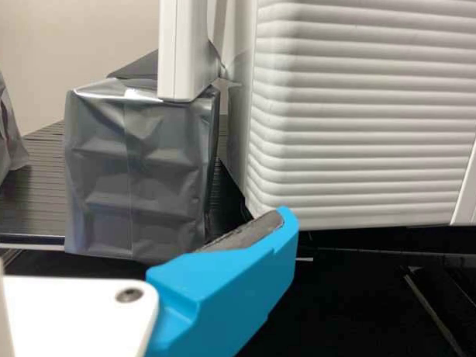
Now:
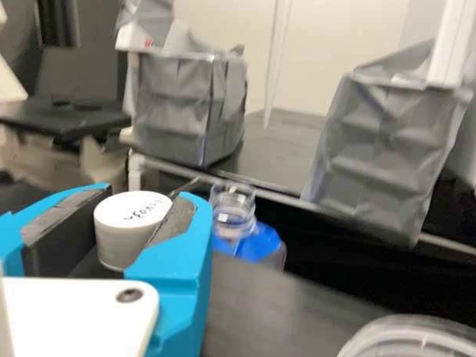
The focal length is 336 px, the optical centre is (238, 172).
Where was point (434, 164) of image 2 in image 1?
[196, 186]
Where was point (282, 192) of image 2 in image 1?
[53, 240]
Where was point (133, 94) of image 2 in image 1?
out of view
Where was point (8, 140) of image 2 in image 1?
out of view
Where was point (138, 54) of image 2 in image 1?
out of view
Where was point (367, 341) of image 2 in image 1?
out of view
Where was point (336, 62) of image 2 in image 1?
hidden
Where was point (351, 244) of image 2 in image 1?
hidden
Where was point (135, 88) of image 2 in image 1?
out of view
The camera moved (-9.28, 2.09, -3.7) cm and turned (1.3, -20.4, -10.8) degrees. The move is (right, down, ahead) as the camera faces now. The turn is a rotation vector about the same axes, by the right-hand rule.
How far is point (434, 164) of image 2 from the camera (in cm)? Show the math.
Match in image 1: (196, 186)
Lens distortion: small
With the camera's turn undone = (196, 186) rotated by (-1.3, 20.4, 10.8) degrees = (314, 197)
Shift in x = 314 - 434 = -120 px
Pixels from centre = 314 - 238 = 76 px
Depth = (focal length · move right - pixels from centre · move ahead) / shift = (336 · (-9.28) - 76 · (-3.7)) / (-120) = (-3118.08 - (-281.2)) / (-120) = -2836.88 / (-120) = 23.6 cm
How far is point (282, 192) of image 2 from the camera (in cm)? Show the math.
Match in image 1: (53, 240)
Lens distortion: small
With the camera's turn undone = (53, 240) rotated by (-1.3, 20.4, 10.8) degrees = (179, 218)
Shift in x = 179 - 282 = -103 px
Pixels from centre = 179 - 238 = -59 px
Depth = (focal length · move right - pixels from centre · move ahead) / shift = (336 · (-9.28) - (-59) · (-3.7)) / (-103) = (-3118.08 - 218.3) / (-103) = -3336.38 / (-103) = 32.4 cm
